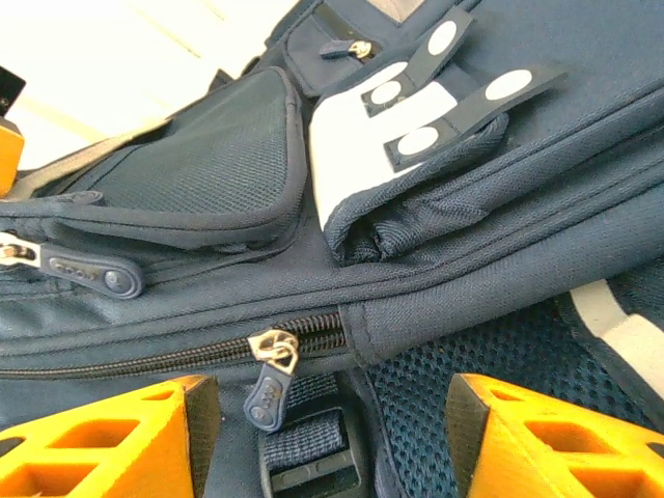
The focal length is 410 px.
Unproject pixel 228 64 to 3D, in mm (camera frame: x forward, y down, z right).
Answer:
(541, -242, -134)

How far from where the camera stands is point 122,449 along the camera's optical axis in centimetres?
6.1

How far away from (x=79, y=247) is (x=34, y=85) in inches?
27.18

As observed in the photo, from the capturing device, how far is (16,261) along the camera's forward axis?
0.392 ft

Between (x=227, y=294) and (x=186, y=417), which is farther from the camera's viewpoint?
(x=227, y=294)

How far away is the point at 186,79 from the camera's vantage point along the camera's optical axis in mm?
700

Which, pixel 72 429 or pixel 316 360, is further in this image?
pixel 316 360

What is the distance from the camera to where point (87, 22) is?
0.600 m

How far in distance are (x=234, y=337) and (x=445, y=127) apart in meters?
0.094

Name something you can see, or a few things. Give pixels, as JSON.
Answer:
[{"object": "webbing strap", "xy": [311, 446]}]

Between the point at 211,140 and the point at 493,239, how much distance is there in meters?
0.145

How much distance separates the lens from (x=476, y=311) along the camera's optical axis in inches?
4.53

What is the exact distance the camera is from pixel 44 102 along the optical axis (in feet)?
2.147

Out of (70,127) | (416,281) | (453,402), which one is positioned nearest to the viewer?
(453,402)

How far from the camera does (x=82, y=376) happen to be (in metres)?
0.128

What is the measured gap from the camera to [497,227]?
0.115 m

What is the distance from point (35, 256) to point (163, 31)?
0.648 m

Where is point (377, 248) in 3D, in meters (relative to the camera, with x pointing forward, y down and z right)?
(0.123, 0.001, 0.014)
